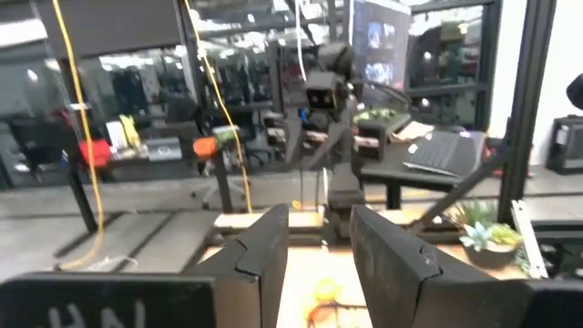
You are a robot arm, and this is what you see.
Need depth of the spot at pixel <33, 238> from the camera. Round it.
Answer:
268 cm or so.
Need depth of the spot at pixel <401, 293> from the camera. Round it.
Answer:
7 cm or so.
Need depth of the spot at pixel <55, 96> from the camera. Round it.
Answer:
316 cm or so.
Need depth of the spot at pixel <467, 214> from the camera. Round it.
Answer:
62 cm or so.
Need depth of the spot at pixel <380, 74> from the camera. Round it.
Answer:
113 cm or so.
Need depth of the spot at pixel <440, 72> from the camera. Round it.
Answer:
330 cm or so.
